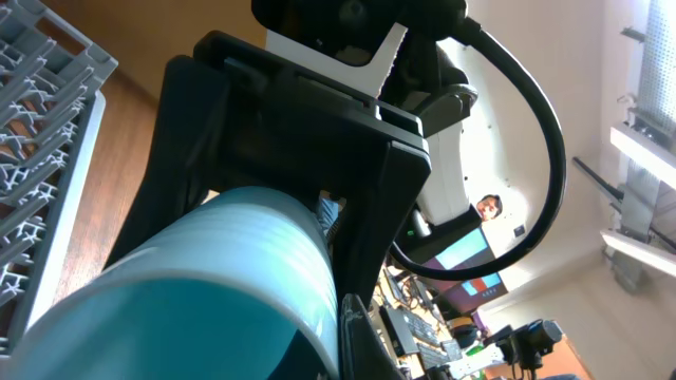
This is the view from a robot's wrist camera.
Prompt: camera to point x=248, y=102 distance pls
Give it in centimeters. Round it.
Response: 13 centimeters.

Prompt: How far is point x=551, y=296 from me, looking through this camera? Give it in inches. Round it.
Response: 205 inches.

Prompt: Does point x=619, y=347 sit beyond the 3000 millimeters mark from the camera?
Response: Yes.

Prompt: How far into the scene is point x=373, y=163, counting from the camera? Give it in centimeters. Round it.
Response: 14 centimeters.

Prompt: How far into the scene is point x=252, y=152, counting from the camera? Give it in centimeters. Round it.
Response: 14 centimeters.

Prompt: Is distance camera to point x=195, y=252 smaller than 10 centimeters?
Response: Yes.

